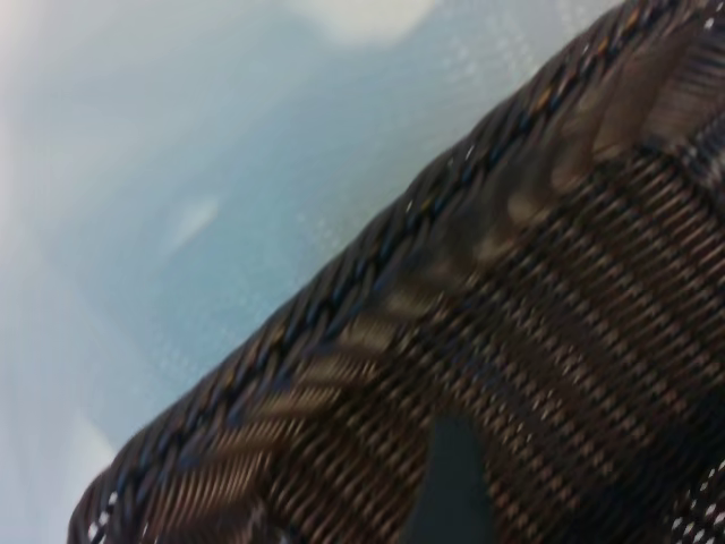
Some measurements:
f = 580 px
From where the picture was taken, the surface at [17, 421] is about 291 mm away.
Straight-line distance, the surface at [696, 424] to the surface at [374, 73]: 211 mm.
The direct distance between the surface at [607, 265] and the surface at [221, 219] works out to 177 mm.
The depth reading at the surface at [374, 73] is 268 mm.
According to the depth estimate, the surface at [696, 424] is 259 mm from the camera.
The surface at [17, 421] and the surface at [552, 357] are 259 mm apart.
